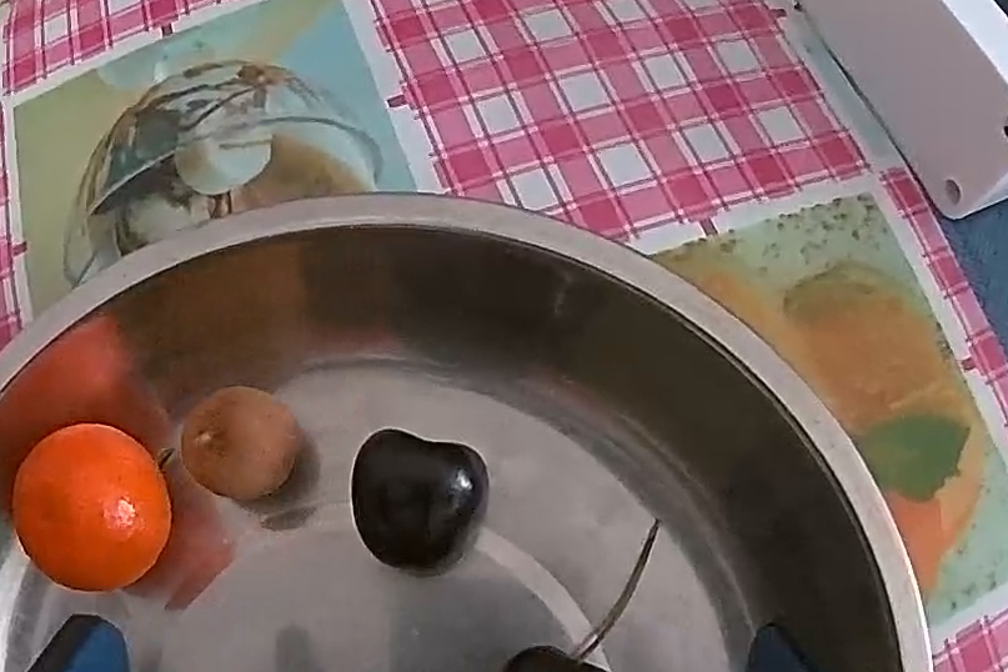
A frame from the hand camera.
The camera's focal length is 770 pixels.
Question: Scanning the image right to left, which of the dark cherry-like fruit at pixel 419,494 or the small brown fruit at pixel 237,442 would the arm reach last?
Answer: the small brown fruit

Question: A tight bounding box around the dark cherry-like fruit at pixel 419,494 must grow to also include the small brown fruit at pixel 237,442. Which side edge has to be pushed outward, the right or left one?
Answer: left

